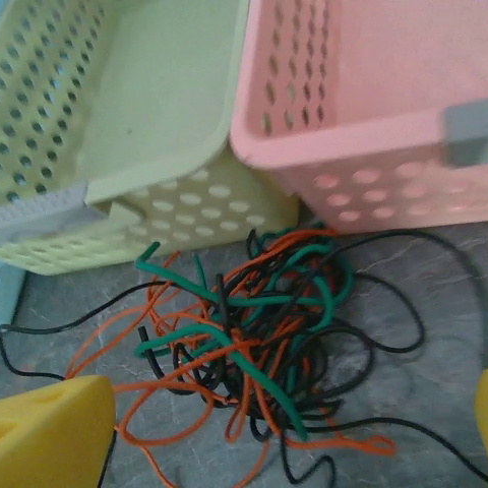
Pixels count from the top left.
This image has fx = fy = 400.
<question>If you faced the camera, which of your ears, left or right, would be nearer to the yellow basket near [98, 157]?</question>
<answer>right</answer>
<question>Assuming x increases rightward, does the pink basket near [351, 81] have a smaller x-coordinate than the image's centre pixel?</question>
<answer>no</answer>
